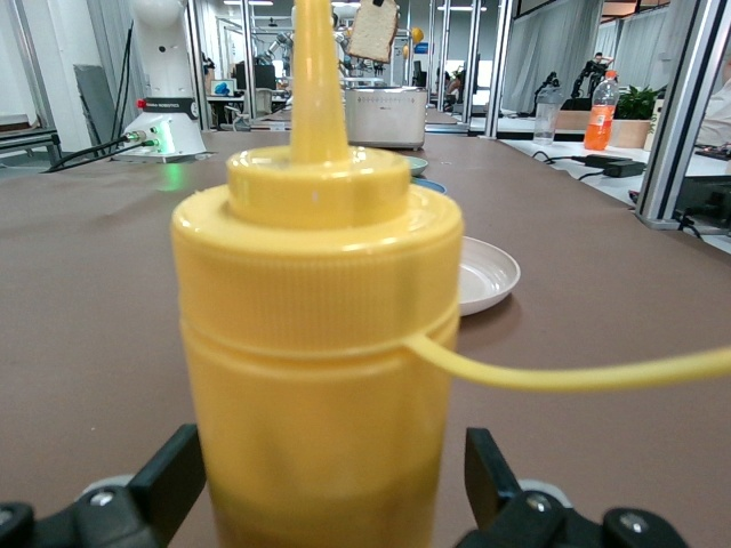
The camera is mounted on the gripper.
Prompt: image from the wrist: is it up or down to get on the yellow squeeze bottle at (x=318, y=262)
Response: Up

